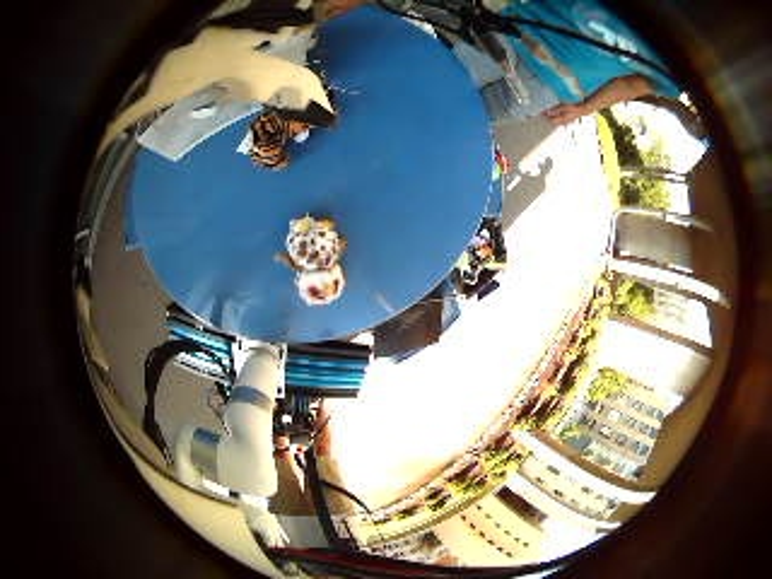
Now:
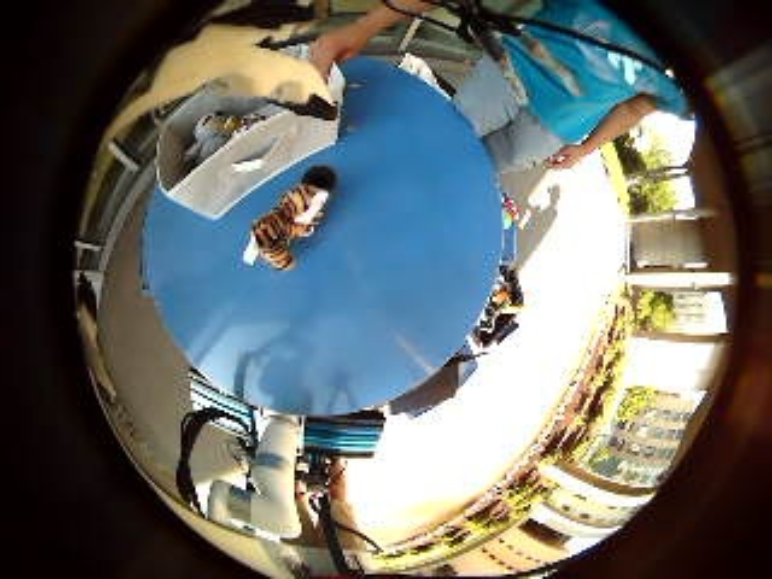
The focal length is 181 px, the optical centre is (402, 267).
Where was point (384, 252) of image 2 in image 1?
[376, 164]
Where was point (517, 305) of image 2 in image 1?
[500, 261]
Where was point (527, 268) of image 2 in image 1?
[512, 231]
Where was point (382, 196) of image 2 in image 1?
[376, 114]
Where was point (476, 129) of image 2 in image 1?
[474, 79]
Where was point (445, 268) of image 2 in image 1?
[435, 190]
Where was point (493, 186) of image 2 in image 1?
[485, 127]
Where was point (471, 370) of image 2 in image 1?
[454, 317]
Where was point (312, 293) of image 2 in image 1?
[300, 199]
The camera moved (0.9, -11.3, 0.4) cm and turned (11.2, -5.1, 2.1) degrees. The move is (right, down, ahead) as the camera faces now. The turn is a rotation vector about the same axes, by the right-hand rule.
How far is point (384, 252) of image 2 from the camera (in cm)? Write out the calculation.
Match in image 1: (376, 164)
Lens distortion: too large to triangulate
Depth by eye ≈ 39.4 cm
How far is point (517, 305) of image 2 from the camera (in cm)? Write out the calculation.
Match in image 1: (500, 261)
Lens distortion: too large to triangulate
Depth by eye ≈ 115.4 cm
